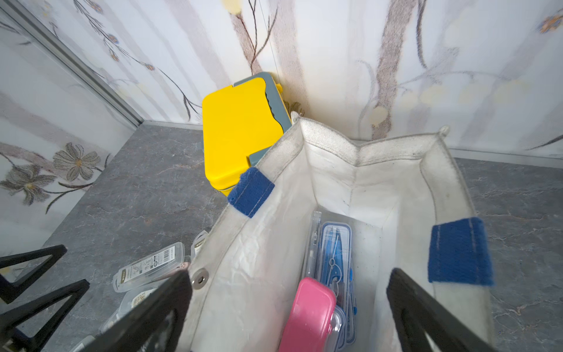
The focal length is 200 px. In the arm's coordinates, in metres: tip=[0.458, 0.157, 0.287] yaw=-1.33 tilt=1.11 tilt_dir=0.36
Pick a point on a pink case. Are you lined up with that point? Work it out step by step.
Pink case: at (310, 314)
Spot straight below the gripper: (322, 310)
Error right in the image ≈ -0.014 m
Error up in the image ≈ -0.004 m
Image right, in the arm's axes = (cos(yaw), sin(yaw)) = (cos(-1.33), sin(-1.33)) = (0.238, -0.971)
Image up, in the arm's axes = (-sin(yaw), cos(yaw)) = (0.971, 0.238)
Move = error right × image right + error up × image up = -0.014 × (0.238, -0.971) + (-0.004) × (0.971, 0.238) = (-0.007, 0.013) m
New position = tip + move = (0.458, 0.157) + (-0.007, 0.013) = (0.451, 0.170) m
Distance to move = √((-0.007)² + 0.013²) = 0.015 m
Lined up (within 0.02 m)? 0.015 < 0.02, so yes
